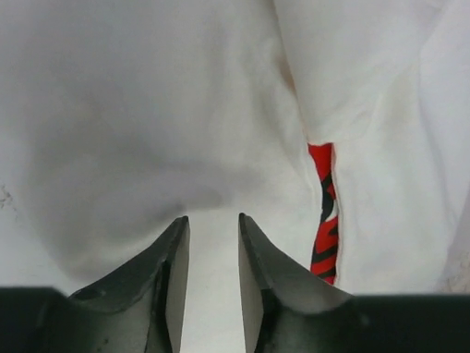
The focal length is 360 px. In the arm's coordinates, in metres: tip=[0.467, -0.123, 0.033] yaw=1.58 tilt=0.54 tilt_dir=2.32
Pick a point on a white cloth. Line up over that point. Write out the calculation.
White cloth: pixel (138, 91)
Going straight down, the gripper lands at: (198, 205)
Offset right in the image ≈ -0.021 m
Offset up in the image ≈ 0.055 m
Image right, in the arm's axes = (cos(yaw), sin(yaw)) = (cos(1.58), sin(1.58)) = (-0.009, 1.000)
Image up, in the arm's axes = (-sin(yaw), cos(yaw)) = (-1.000, -0.009)
Move = offset right * image right + offset up * image up = -0.021 * (-0.009, 1.000) + 0.055 * (-1.000, -0.009) = (-0.055, -0.021) m
Goal = tip + move = (0.467, -0.123) + (-0.055, -0.021) = (0.412, -0.144) m
Distance to move = sqrt((-0.055)^2 + (-0.021)^2) = 0.059 m
Lined up before the move (within 0.02 m)? 0.059 >= 0.02, so no
